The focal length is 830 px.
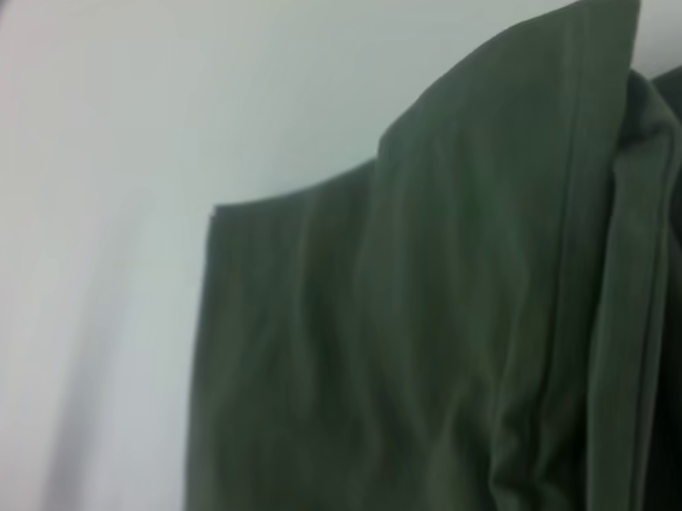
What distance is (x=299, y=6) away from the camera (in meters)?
0.457

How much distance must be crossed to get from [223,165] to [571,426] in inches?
11.31

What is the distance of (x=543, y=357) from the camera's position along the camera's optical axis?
243mm

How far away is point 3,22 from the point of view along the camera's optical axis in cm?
76.3

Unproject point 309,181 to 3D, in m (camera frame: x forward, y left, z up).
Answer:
(0.417, 0.016, 0.037)

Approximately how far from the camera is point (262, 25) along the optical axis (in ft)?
1.568

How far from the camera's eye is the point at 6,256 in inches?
25.95

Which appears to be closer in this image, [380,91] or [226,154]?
[380,91]

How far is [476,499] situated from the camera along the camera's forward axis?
0.267 meters

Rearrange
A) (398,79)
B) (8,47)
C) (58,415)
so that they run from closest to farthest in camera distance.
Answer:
1. (398,79)
2. (58,415)
3. (8,47)

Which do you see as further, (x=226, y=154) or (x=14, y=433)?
(x=14, y=433)

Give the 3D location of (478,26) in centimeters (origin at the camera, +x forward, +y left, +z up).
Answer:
(36.1, -5.9, 9.8)

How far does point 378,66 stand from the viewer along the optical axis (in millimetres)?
402

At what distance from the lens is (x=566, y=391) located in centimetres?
24.0

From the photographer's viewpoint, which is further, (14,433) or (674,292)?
(14,433)

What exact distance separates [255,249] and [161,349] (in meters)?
0.099

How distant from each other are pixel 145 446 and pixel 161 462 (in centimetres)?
1.9

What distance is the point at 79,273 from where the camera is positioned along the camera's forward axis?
0.574 m

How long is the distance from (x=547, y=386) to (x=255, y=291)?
8.15 inches

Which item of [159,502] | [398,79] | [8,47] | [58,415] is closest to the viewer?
[398,79]

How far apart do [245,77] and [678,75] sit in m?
0.261

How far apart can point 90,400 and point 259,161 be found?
197 millimetres

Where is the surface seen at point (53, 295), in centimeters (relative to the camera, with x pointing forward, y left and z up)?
(59.5, 20.0, -2.8)
